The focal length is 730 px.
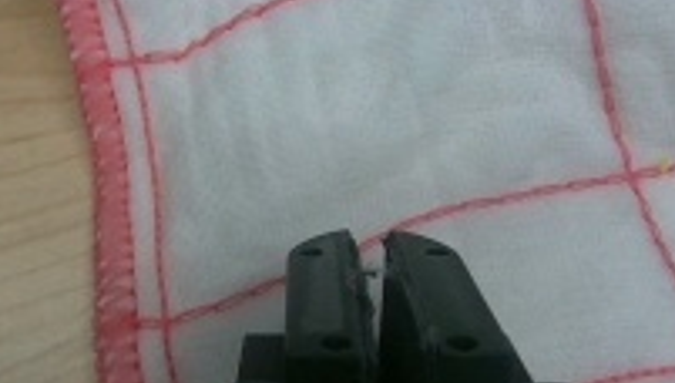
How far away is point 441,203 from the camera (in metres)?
0.124

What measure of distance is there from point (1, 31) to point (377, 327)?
0.094 meters

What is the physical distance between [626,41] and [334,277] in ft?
0.290

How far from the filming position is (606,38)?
5.78 inches

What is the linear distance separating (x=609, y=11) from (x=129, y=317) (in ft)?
0.355

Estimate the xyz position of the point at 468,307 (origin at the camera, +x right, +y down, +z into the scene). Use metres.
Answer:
(0.015, 0.013, 0.083)

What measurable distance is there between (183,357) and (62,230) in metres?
0.036

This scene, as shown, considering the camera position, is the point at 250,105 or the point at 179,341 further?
the point at 250,105

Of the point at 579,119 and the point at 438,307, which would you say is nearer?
the point at 438,307

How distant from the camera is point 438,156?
0.436 ft

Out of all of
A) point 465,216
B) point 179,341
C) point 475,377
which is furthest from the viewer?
point 465,216

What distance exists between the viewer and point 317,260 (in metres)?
0.094

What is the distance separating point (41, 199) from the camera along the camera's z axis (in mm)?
120

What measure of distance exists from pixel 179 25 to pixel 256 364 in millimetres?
80

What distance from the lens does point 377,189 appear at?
12.3 centimetres

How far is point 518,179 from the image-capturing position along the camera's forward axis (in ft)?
0.430

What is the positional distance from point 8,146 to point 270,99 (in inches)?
1.83

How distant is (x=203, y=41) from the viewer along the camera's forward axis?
13.8cm

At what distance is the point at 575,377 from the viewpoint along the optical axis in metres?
0.099

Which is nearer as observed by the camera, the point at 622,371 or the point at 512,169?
the point at 622,371

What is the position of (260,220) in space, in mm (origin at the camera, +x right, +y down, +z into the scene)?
(-12, 4, 109)

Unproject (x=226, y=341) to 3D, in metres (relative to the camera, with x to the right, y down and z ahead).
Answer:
(-0.015, 0.020, 0.097)

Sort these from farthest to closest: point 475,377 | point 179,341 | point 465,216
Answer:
point 465,216 > point 179,341 > point 475,377
